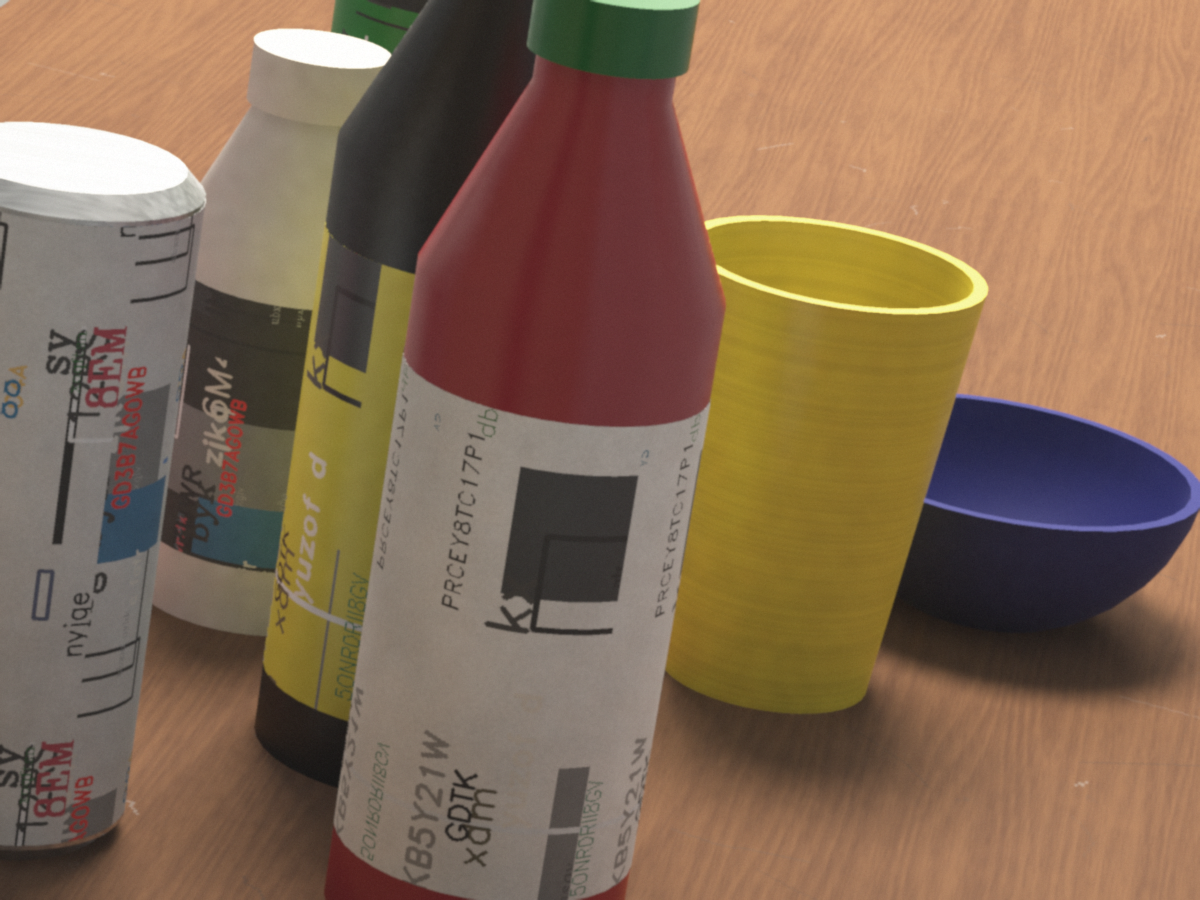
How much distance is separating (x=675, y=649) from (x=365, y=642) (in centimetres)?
16.9

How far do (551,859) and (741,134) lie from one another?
2.179 ft

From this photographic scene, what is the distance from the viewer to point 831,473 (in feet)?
3.30

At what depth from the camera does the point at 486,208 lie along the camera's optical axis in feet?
2.78

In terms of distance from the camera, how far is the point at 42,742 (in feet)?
2.90

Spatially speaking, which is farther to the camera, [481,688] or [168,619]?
[168,619]

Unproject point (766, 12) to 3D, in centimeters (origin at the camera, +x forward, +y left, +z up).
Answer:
(168.5, -6.0, 15.8)

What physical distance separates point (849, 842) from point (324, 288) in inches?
6.26

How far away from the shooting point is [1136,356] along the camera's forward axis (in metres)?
1.34

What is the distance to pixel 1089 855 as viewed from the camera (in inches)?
38.63

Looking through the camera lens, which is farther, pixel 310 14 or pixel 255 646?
pixel 310 14

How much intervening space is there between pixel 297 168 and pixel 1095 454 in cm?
24.5

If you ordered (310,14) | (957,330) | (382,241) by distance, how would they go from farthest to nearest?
1. (310,14)
2. (957,330)
3. (382,241)

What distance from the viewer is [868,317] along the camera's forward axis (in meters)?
0.99

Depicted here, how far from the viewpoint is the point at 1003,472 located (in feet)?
3.78

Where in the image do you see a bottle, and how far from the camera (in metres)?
(537,487), 0.849 metres

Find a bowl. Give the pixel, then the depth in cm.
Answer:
(1045, 488), 115.0 cm

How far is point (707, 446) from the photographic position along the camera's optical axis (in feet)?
3.33

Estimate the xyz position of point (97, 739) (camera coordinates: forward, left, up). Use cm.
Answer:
(89.2, 9.6, -5.5)
